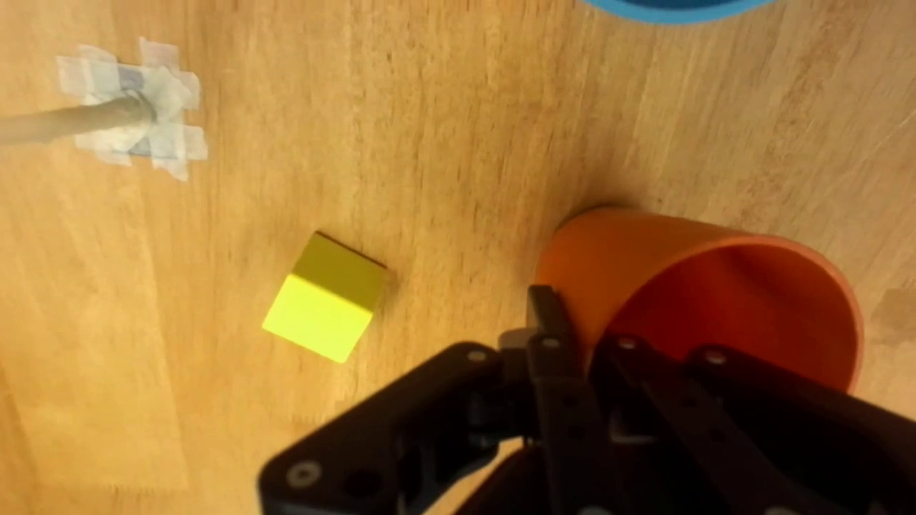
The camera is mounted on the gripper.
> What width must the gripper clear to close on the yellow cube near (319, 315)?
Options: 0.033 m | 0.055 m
0.033 m
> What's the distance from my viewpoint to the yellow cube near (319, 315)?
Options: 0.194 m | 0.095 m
0.194 m
